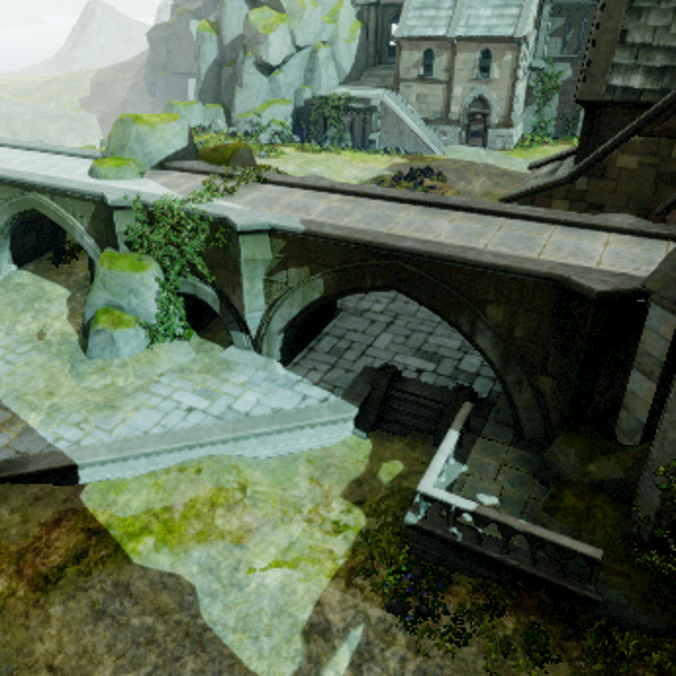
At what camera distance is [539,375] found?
54.7 ft

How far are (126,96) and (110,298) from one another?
204ft

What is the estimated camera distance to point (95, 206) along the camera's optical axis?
20928 mm

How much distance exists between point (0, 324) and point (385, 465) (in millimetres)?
15293

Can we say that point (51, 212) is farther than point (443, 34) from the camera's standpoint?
No

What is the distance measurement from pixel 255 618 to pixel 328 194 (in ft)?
41.7

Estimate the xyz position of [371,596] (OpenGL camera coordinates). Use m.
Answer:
(0.62, -5.79, -14.80)

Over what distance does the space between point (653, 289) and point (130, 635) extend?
43.7ft

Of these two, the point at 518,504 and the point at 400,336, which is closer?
the point at 518,504

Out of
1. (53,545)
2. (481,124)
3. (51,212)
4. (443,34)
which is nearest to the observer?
(53,545)

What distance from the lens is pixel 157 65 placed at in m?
68.7

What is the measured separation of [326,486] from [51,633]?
7.60m

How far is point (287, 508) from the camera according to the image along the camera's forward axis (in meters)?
16.8

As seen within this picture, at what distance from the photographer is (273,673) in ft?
43.7

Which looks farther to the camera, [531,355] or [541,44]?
[541,44]

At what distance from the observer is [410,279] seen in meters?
16.8

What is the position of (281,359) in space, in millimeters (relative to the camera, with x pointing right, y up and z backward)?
(-1953, -657, -20355)

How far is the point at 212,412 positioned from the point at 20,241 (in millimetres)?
14650

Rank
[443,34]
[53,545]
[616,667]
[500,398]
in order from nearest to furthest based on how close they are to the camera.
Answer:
[616,667], [53,545], [500,398], [443,34]

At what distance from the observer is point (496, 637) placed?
45.9ft

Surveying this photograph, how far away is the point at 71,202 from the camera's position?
842 inches

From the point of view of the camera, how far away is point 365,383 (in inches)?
780

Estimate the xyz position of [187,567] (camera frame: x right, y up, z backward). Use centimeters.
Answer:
(-374, -554, -1516)
